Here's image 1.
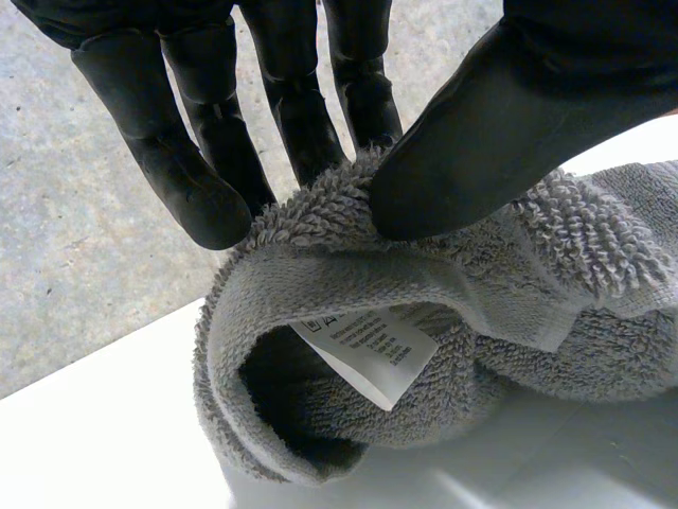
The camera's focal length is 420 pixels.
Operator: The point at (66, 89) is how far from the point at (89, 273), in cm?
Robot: 23.8
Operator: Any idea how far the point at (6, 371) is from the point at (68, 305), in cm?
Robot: 10.3
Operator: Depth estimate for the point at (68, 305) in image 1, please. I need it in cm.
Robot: 54.6
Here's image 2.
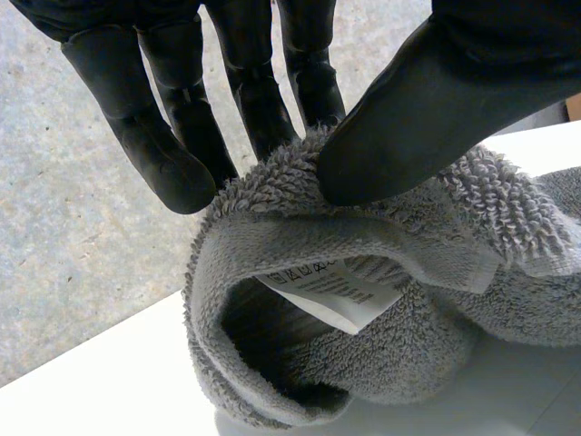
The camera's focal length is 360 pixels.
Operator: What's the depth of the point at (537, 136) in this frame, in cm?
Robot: 63.6
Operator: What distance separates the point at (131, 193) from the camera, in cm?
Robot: 58.0
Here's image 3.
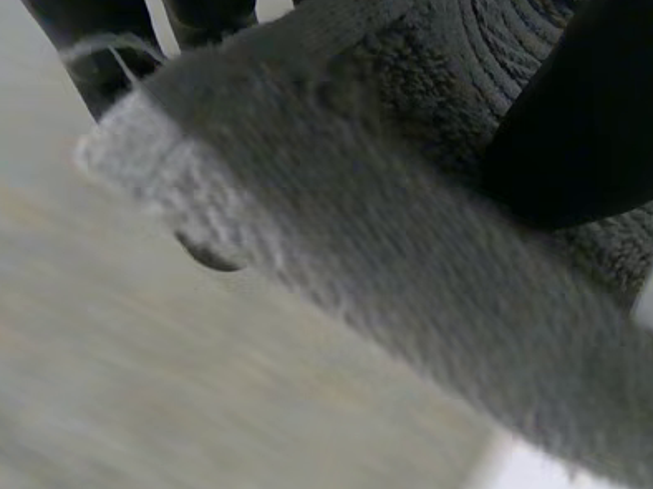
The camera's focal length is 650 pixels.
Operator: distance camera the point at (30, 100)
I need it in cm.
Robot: 52.4
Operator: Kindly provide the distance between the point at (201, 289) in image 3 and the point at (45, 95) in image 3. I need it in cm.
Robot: 18.6
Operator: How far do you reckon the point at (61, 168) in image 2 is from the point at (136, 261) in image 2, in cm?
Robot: 18.0
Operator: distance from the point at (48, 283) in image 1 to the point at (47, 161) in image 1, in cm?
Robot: 15.6
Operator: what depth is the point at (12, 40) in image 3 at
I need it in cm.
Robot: 52.4
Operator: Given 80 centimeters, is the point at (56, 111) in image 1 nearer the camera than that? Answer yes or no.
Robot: yes
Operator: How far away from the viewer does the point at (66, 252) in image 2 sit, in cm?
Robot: 54.1
